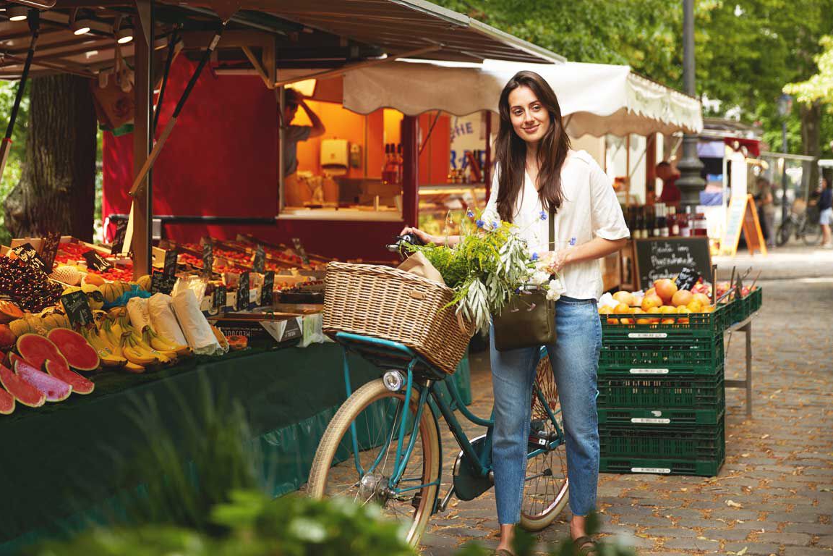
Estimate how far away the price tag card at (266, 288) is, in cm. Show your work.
Endpoints: (269, 270), (266, 306)
Physical size: about 23.9 cm
Size in the image = sqrt((269 - 266)^2 + (306 - 270)^2) = 36 px
Focal length: about 1110 px
Depth = focal length * physical size / size in the image = 1110 * 23.9 / 36 = 736.9 cm
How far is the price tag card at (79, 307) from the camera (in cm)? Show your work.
Endpoints: (72, 290), (84, 328)
Physical size: about 20.5 cm
Size in the image = sqrt((84 - 72)^2 + (328 - 290)^2) = 40 px
Depth = focal length * physical size / size in the image = 1110 * 20.5 / 40 = 568.9 cm
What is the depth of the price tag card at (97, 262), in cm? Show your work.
Endpoints: (84, 252), (106, 271)
Physical size: about 22.2 cm
Size in the image = sqrt((106 - 84)^2 + (271 - 252)^2) = 29 px
Depth = focal length * physical size / size in the image = 1110 * 22.2 / 29 = 849.7 cm
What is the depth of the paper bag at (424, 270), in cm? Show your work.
Endpoints: (398, 265), (445, 284)
Physical size: about 19.5 cm
Size in the image = sqrt((445 - 398)^2 + (284 - 265)^2) = 51 px
Depth = focal length * physical size / size in the image = 1110 * 19.5 / 51 = 424.4 cm
